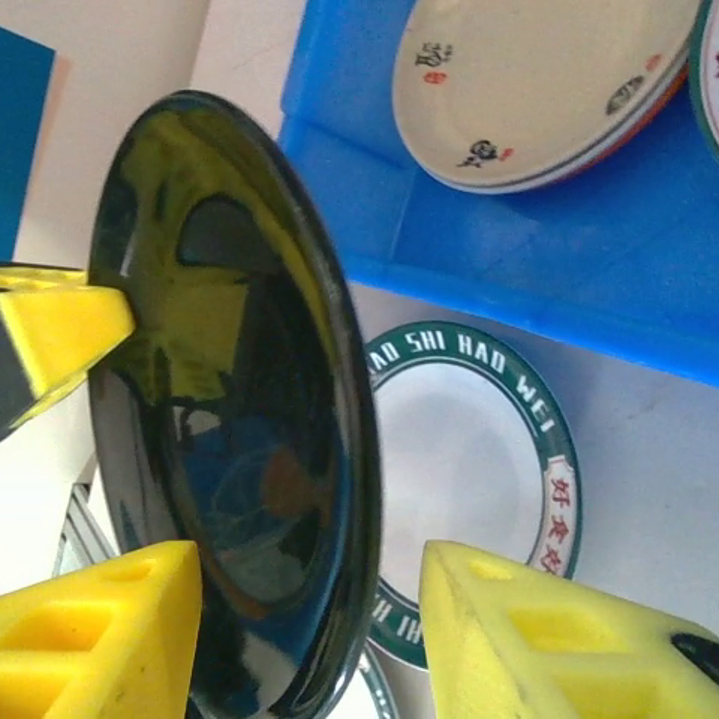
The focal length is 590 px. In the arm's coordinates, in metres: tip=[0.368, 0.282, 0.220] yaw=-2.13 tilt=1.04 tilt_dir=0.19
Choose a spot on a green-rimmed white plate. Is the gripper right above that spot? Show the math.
Green-rimmed white plate: at (471, 451)
Going straight down, the gripper lands at: (716, 526)
Gap right in the image ≈ -0.104 m
Gap up in the image ≈ 0.033 m
Image right, in the arm's axes = (cos(yaw), sin(yaw)) = (cos(-2.13), sin(-2.13)) = (-0.531, -0.848)
Image up, in the arm's axes = (-sin(yaw), cos(yaw)) = (0.848, -0.531)
Move = gap right · image right + gap up · image up = -0.104 · (-0.531, -0.848) + 0.033 · (0.848, -0.531) = (0.083, 0.071) m
New position = tip + move = (0.368, 0.282) + (0.083, 0.071) = (0.451, 0.353) m
Length of the move = √(0.083² + 0.071²) = 0.109 m
Lined up (within 0.02 m)? 0.109 ≥ 0.02, so no
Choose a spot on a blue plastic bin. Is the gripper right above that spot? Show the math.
Blue plastic bin: at (545, 255)
Going straight down, the gripper lands at: (716, 526)
Gap right in the image ≈ -0.054 m
Gap up in the image ≈ 0.126 m
Image right, in the arm's axes = (cos(yaw), sin(yaw)) = (cos(-2.13), sin(-2.13)) = (-0.531, -0.848)
Image up, in the arm's axes = (-sin(yaw), cos(yaw)) = (0.848, -0.531)
Move = gap right · image right + gap up · image up = -0.054 · (-0.531, -0.848) + 0.126 · (0.848, -0.531) = (0.136, -0.021) m
New position = tip + move = (0.368, 0.282) + (0.136, -0.021) = (0.504, 0.261) m
Length of the move = √(0.136² + (-0.021)²) = 0.138 m
Lined up (within 0.02 m)? 0.138 ≥ 0.02, so no
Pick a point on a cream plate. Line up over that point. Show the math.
Cream plate: at (531, 74)
Going straight down, the gripper lands at: (716, 526)
Gap right in the image ≈ -0.043 m
Gap up in the image ≈ 0.209 m
Image right, in the arm's axes = (cos(yaw), sin(yaw)) = (cos(-2.13), sin(-2.13)) = (-0.531, -0.848)
Image up, in the arm's axes = (-sin(yaw), cos(yaw)) = (0.848, -0.531)
Move = gap right · image right + gap up · image up = -0.043 · (-0.531, -0.848) + 0.209 · (0.848, -0.531) = (0.200, -0.075) m
New position = tip + move = (0.368, 0.282) + (0.200, -0.075) = (0.568, 0.207) m
Length of the move = √(0.200² + (-0.075)²) = 0.214 m
Lined up to begin with (within 0.02 m)? 0.214 ≥ 0.02, so no
